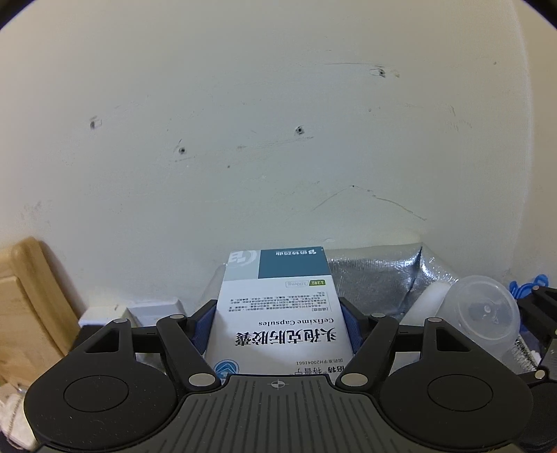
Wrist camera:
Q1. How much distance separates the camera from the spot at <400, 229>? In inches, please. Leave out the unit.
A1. 12.5

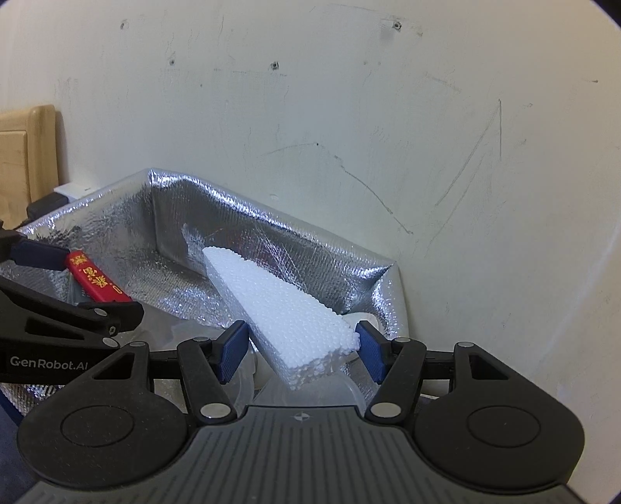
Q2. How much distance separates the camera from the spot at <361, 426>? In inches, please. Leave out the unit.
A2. 2.1

